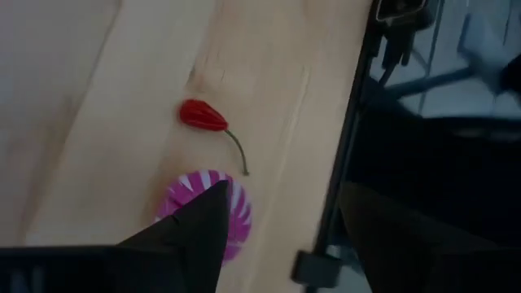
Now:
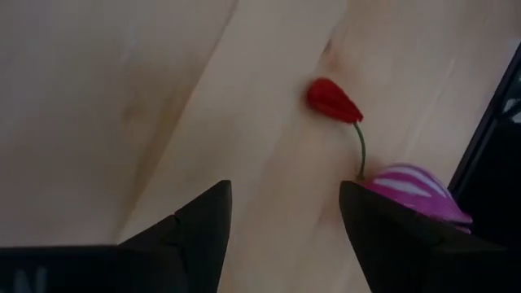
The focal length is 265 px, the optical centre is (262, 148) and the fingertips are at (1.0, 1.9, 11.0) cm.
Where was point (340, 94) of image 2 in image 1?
[207, 109]
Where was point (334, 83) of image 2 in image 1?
[201, 101]
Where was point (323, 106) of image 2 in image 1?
[192, 120]
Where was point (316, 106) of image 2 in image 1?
[187, 121]
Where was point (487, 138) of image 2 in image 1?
[354, 128]
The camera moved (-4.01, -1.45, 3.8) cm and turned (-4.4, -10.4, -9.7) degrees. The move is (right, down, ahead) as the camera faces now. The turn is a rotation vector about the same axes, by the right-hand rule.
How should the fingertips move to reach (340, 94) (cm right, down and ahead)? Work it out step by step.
Same point in image 1: (207, 109)
Lens distortion: small
Without the rotation = (207, 109) rotated by (4.4, 10.4, 9.7) degrees = (264, 84)
Disparity in x = 264 - 340 = -76 px
Pixels from centre = 264 - 262 = 2 px
Depth = (focal length · move right - pixels from centre · move ahead) / disparity = (265 · (-4.01) - 2 · 3.8) / (-76) = (-1062.65 - 7.6) / (-76) = -1070.25 / (-76) = 14.1 cm
Right of the camera = (x - centre x) · depth / focal length = (340 - 262) · 14.1 / 265 = 4.2 cm
Down from the camera = (y - centre y) · depth / focal length = (94 - 148) · 14.1 / 265 = -2.9 cm
Offset = (right, down, depth) - fingertips = (4.2, -2.9, 14.1) - (1.0, 1.9, 11.0) = (3.2, -4.8, 3.1) cm
Would the fingertips close on that exact spot? no
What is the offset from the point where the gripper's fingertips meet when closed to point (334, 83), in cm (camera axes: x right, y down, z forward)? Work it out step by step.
Same point in image 1: (201, 101)
Lens distortion: small
Without the rotation = (201, 101) rotated by (4.4, 10.4, 9.7) degrees = (260, 75)
Disparity in x = 260 - 334 = -74 px
Pixels from centre = 260 - 262 = -2 px
Depth = (focal length · move right - pixels from centre · move ahead) / disparity = (265 · (-4.01) - (-2) · 3.8) / (-74) = (-1062.65 - (-7.6)) / (-74) = -1055.05 / (-74) = 14.3 cm
Right of the camera = (x - centre x) · depth / focal length = (334 - 262) · 14.3 / 265 = 3.9 cm
Down from the camera = (y - centre y) · depth / focal length = (83 - 148) · 14.3 / 265 = -3.5 cm
Offset = (right, down, depth) - fingertips = (3.9, -3.5, 14.3) - (1.0, 1.9, 11.0) = (2.9, -5.4, 3.3) cm
Would the fingertips close on that exact spot? no
